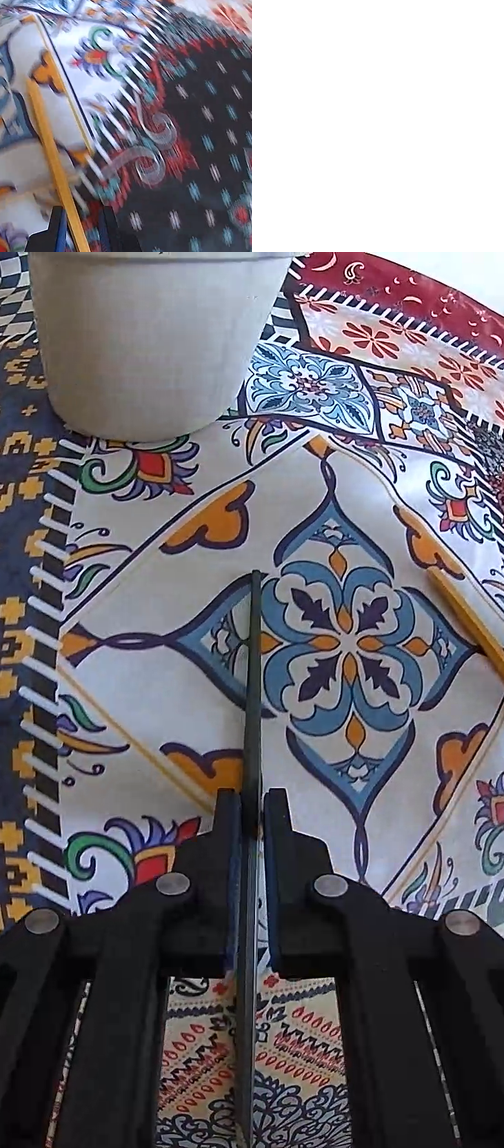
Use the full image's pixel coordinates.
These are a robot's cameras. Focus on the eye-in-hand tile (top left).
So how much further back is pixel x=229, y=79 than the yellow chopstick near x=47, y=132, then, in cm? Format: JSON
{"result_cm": 3.1}
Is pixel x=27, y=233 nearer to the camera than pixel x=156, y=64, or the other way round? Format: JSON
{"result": "pixel x=27, y=233"}
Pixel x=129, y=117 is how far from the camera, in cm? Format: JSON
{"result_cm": 14.8}
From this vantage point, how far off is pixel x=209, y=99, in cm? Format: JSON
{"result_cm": 16.0}
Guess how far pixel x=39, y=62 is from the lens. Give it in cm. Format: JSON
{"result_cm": 15.8}
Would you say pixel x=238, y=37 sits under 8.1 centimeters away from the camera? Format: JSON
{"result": false}
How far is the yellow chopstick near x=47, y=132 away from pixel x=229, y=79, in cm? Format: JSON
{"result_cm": 13.7}
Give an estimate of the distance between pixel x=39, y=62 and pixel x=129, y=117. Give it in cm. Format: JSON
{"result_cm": 7.5}
